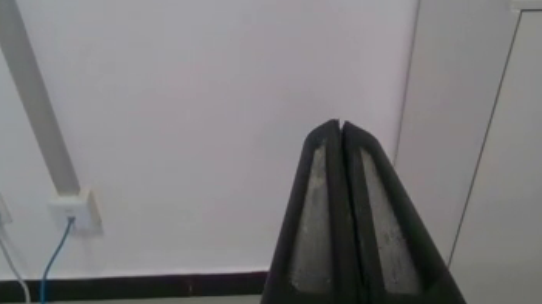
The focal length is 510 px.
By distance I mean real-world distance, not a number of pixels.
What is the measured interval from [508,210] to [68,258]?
922 millimetres

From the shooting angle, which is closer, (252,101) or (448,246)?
(448,246)

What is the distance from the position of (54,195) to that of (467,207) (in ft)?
2.508

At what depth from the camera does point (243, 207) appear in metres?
1.055

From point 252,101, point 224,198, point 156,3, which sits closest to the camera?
point 156,3

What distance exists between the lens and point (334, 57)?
0.846 meters

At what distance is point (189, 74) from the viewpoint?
86.4 centimetres

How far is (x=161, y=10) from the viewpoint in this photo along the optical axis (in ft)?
2.610

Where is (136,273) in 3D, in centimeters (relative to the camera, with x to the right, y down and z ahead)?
(-30.6, 28.1, 117.5)

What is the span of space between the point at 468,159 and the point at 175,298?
831mm

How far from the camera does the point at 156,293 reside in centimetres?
120.0

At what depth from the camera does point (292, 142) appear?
94.7 cm

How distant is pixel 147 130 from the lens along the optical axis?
3.056 ft

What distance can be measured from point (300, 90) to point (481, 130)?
37.6 centimetres

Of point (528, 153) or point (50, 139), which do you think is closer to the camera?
point (528, 153)

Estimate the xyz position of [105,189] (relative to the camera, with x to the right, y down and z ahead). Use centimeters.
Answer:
(-32.4, 7.4, 101.7)

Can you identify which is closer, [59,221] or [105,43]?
[105,43]

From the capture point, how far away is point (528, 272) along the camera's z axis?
727 millimetres

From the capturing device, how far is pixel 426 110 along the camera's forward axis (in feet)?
2.512

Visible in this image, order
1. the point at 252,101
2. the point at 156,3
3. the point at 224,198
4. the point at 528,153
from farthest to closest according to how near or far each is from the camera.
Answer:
the point at 224,198
the point at 252,101
the point at 156,3
the point at 528,153

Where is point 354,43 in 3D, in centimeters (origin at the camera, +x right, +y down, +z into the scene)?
(13.8, -17.7, 83.3)

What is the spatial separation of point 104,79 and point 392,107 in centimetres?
50.2

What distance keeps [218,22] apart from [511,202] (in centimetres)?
50.6
